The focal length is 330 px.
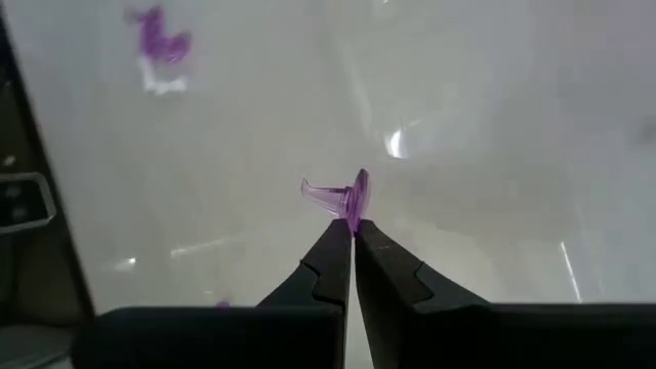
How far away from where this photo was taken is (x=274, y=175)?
212 millimetres

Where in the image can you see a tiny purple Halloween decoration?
(343, 195)

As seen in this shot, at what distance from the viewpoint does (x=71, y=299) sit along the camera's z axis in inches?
11.81

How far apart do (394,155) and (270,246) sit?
0.327ft

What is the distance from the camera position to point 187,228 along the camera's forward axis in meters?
0.244

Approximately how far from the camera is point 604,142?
14.9 centimetres

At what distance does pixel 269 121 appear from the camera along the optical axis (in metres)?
0.210

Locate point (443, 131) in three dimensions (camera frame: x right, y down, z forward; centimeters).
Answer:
(6.1, -2.6, 17.3)

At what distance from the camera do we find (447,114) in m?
0.171

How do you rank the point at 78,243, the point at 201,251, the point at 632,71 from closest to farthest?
the point at 632,71 → the point at 201,251 → the point at 78,243

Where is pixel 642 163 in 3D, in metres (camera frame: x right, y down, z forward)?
(0.138, -0.008, 0.145)

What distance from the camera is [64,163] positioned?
0.946 feet

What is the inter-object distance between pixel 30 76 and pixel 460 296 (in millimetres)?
388

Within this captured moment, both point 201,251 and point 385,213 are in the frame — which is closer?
point 385,213

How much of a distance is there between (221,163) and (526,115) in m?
0.180

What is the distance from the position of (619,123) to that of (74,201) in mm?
379

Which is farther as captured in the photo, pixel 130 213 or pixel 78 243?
pixel 78 243

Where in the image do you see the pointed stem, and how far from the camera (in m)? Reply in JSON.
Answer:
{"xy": [320, 192], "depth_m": 0.201}

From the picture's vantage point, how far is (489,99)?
164 mm
